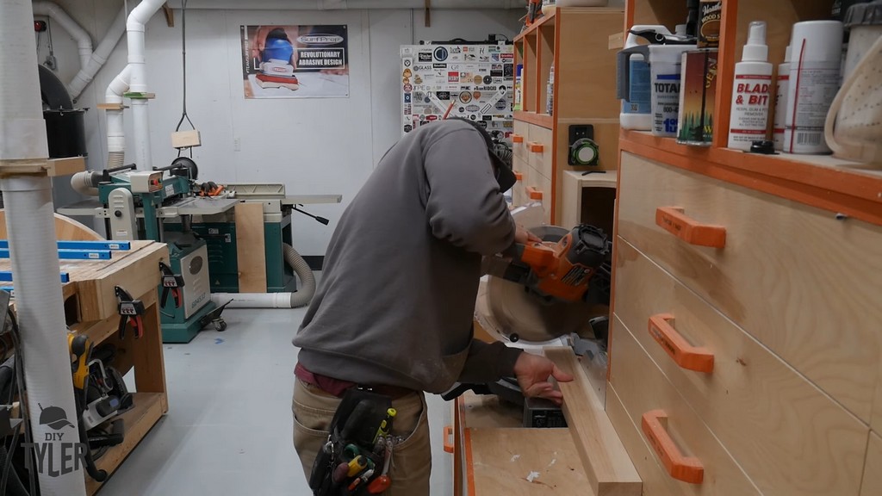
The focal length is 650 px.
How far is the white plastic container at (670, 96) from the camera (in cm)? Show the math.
Edge pixels: (672, 44), (672, 137)
True span ~ 14.9 cm
Span in pixels = 137 - 44 = 93 px
Distance from the camera = focal length * true span / span in pixels = 650 * 14.9 / 93 = 104.1 cm
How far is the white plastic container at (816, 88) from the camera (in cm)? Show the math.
Edge pixels: (818, 20), (808, 154)
True span ~ 15.2 cm
Span in pixels = sqrt((818 - 808)**2 + (154 - 20)**2) = 134 px
Distance from the camera = focal length * true span / span in pixels = 650 * 15.2 / 134 = 73.7 cm
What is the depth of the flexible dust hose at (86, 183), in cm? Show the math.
Edge pixels: (70, 180), (101, 180)
True span ~ 18.2 cm
Span in pixels = 101 - 70 = 31 px
Distance from the camera = focal length * true span / span in pixels = 650 * 18.2 / 31 = 381.6 cm
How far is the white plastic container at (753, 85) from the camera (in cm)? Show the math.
Edge pixels: (758, 20), (745, 150)
True span ~ 16.4 cm
Span in pixels = sqrt((758 - 745)**2 + (150 - 20)**2) = 131 px
Distance from the camera = focal length * true span / span in pixels = 650 * 16.4 / 131 = 81.4 cm
